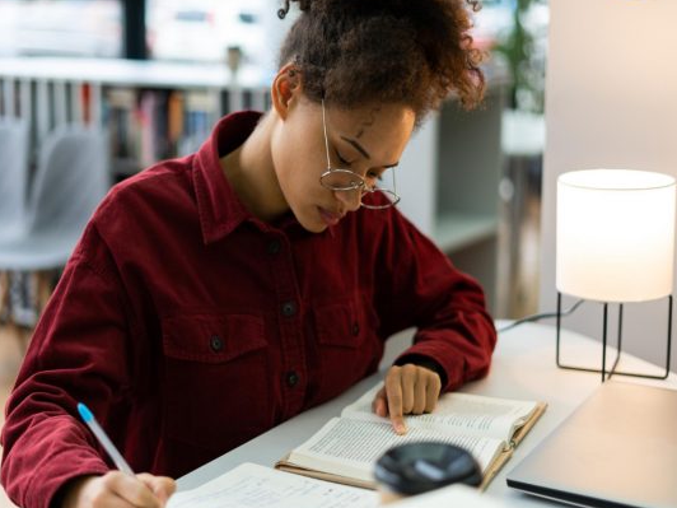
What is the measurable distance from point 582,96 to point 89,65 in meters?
3.11

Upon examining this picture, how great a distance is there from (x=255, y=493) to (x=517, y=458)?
35 cm

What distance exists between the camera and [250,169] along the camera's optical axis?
4.99 ft

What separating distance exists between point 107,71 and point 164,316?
3.17 metres

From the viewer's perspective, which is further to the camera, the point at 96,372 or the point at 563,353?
the point at 563,353

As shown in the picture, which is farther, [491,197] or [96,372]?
[491,197]

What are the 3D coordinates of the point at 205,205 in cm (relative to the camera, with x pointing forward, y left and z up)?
(146, 19, 7)

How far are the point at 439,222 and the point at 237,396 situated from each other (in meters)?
2.23

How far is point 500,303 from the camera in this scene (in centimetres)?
383

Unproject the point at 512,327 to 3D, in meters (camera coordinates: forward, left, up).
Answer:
(1.96, -0.33, -0.14)

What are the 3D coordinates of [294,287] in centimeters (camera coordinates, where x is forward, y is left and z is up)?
(151, 6, -5)

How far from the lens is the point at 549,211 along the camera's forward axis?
2.04 metres

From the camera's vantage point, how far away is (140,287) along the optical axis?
1.39 m

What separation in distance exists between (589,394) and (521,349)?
9.8 inches

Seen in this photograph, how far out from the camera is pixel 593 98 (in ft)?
6.34

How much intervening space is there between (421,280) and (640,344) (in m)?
0.52

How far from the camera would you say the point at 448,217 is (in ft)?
12.1

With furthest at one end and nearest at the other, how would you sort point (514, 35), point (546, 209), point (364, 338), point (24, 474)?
point (514, 35), point (546, 209), point (364, 338), point (24, 474)

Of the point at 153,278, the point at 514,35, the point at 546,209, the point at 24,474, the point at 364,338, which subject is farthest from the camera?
the point at 514,35

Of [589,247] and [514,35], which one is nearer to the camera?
[589,247]

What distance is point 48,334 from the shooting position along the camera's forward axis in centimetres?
128

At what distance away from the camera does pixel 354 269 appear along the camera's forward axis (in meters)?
1.65

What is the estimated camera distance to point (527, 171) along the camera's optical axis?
4690 mm
